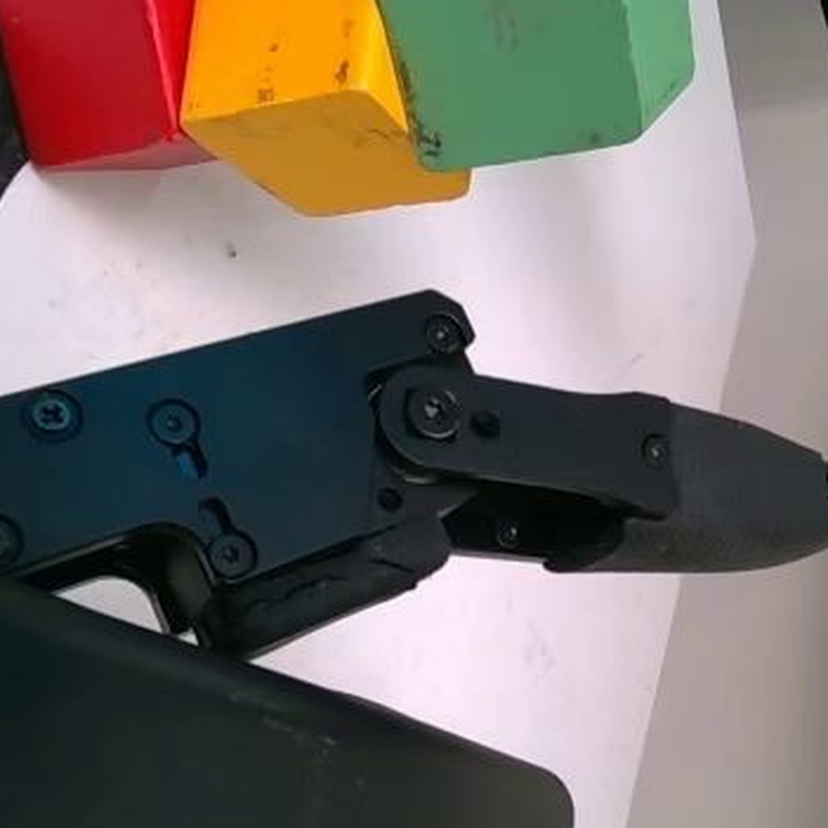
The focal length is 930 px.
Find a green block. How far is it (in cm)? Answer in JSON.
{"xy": [520, 69], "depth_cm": 17.5}
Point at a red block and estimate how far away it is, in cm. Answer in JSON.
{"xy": [95, 46], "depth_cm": 19.5}
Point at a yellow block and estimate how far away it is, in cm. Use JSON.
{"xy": [296, 100], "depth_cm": 17.9}
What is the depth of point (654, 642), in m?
0.707
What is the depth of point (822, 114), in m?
1.365
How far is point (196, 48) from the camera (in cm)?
19.1
